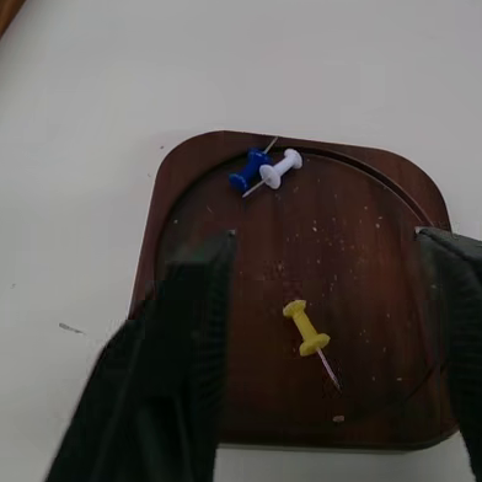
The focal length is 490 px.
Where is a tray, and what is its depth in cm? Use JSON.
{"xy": [295, 289], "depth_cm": 14.1}
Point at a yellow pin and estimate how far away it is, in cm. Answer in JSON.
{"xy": [308, 331], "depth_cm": 13.0}
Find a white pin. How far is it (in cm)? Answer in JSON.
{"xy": [280, 165], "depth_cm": 15.9}
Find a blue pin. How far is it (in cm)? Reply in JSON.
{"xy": [248, 170], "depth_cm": 15.6}
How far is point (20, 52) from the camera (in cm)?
17.7
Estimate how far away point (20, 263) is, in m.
0.136
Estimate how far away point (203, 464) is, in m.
0.073
